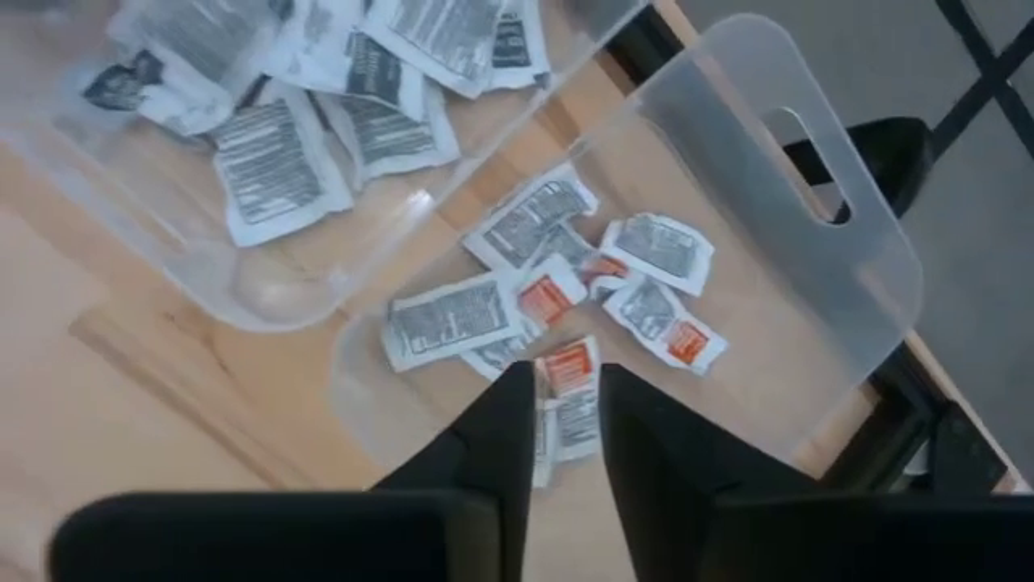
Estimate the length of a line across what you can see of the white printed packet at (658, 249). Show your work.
Actual size ≈ 3.0 cm
Opposite edges: (648, 275), (672, 218)
Apparent size = √((672 - 648)² + (275 - 218)²) = 62 px
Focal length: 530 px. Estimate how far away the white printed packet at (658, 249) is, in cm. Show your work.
Depth = focal length × actual size / apparent size = 530 × 3.0 / 62 = 25.6 cm
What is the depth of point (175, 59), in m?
0.187
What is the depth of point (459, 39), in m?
0.215
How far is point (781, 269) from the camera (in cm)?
26.7
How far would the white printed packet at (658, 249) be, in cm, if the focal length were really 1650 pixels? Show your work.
Depth = focal length × actual size / apparent size = 1650 × 3.0 / 62 = 79.8 cm
